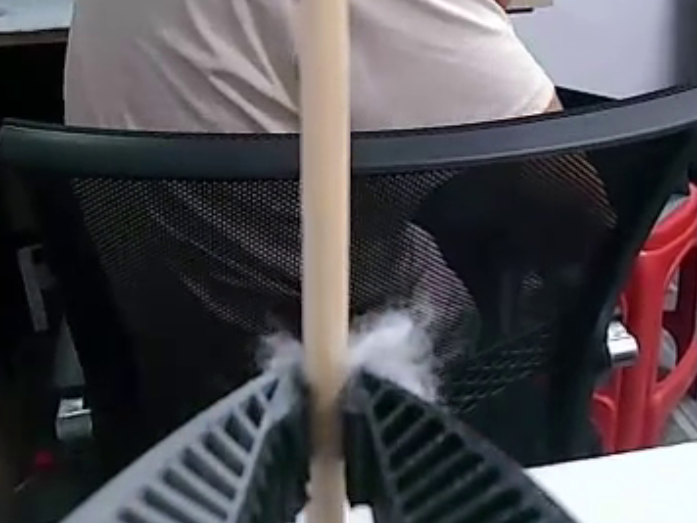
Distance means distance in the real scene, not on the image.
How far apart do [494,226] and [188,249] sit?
0.212 metres

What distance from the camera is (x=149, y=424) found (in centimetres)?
71.5

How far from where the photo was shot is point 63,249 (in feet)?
1.941

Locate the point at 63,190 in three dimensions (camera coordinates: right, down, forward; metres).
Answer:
(-0.177, -0.044, 0.551)

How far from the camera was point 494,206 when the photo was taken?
60.6 centimetres

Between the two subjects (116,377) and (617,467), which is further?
(116,377)

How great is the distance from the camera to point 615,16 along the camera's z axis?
87.07 inches

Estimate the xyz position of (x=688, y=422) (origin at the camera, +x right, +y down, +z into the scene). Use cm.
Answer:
(62.7, 29.5, 164.2)

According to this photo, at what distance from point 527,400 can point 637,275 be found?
27.50 inches

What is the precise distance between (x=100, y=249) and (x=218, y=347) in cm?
11.3

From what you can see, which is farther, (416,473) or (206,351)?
(206,351)

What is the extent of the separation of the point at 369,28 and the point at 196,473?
20.30 inches

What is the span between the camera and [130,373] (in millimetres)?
680

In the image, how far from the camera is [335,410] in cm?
12.6

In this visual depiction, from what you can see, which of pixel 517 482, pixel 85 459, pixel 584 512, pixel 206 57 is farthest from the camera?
pixel 85 459

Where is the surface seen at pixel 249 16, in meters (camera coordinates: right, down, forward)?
(-0.066, -0.164, 0.587)

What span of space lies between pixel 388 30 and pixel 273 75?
8.5cm

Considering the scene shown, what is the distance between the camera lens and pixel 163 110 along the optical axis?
2.014 feet

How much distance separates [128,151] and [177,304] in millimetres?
132

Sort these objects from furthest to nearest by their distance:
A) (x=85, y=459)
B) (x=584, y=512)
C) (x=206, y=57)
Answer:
1. (x=85, y=459)
2. (x=206, y=57)
3. (x=584, y=512)

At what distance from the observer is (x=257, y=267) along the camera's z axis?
0.582m

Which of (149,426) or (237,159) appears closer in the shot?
(237,159)

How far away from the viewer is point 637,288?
4.650 ft
